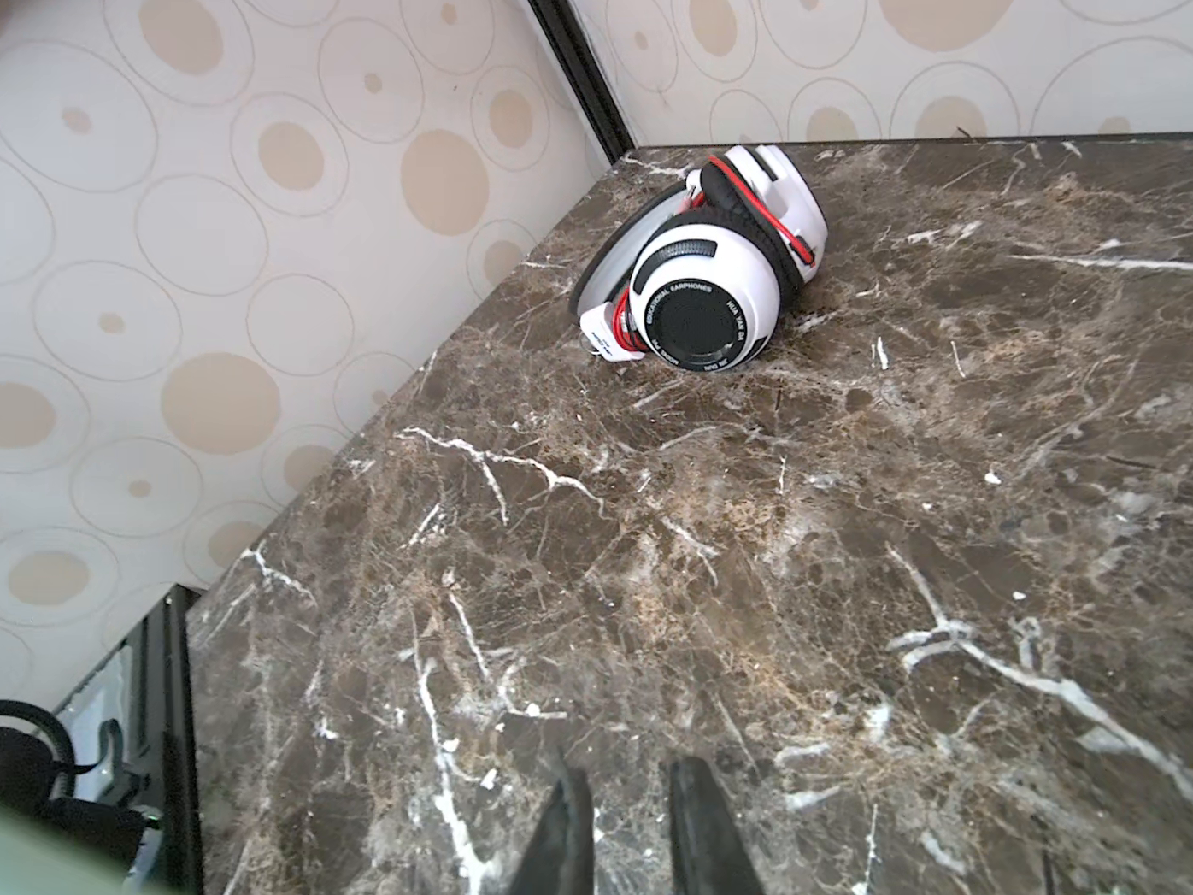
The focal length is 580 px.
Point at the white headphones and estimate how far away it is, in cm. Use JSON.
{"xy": [689, 281], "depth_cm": 34.2}
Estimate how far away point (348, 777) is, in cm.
36.3
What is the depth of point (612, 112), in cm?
73.5
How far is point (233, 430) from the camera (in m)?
0.626
